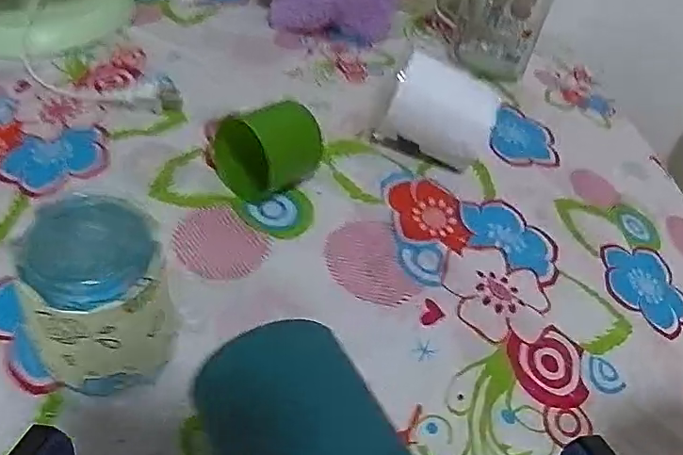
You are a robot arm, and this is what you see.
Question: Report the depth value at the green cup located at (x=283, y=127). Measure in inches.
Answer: 12.9 in

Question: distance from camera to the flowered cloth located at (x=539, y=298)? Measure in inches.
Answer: 13.1 in

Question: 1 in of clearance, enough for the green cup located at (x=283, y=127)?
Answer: no

